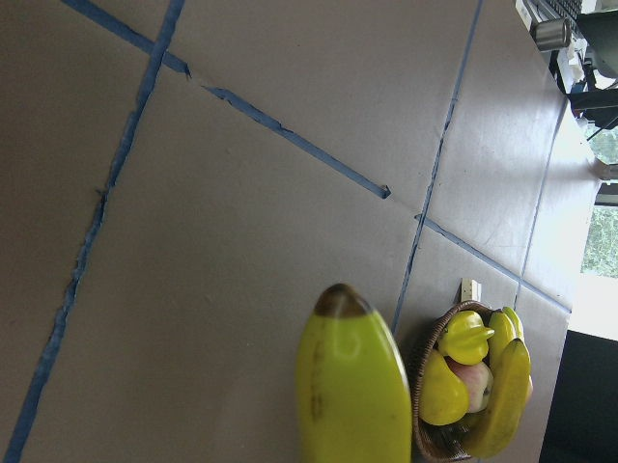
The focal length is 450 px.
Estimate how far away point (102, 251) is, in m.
0.311
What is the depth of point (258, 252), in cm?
40.8
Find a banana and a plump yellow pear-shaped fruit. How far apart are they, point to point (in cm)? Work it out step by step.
Banana: at (494, 429), depth ~ 60.3 cm
Plump yellow pear-shaped fruit: at (445, 399), depth ~ 55.4 cm
Offset in the image plane ~ 10.1 cm
Depth offset = 60.3 - 55.4 = 4.9 cm
Distance = sqrt(offset in the image plane**2 + depth offset**2) = sqrt(10.1**2 + 4.9**2) = 11.2 cm
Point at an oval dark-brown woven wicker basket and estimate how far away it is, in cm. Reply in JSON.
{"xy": [436, 441], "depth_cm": 62.5}
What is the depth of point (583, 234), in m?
1.175
